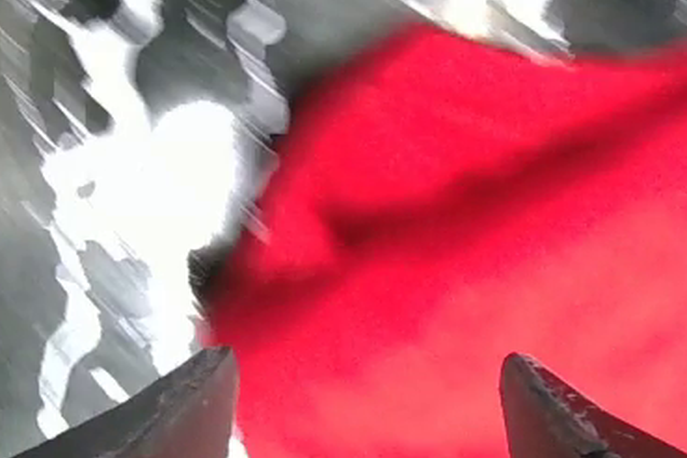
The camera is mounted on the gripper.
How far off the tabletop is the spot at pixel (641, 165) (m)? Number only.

0.017

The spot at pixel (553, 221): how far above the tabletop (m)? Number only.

0.020

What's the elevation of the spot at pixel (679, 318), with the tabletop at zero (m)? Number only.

0.027

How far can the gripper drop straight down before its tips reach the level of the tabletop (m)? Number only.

0.074

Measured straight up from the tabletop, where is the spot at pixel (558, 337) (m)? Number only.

0.028

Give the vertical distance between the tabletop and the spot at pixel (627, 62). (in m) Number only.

0.000

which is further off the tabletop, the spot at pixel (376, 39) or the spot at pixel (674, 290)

spot at pixel (674, 290)

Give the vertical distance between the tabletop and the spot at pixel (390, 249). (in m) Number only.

0.016

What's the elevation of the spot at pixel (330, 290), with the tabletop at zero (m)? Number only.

0.019

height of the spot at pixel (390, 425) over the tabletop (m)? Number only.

0.030

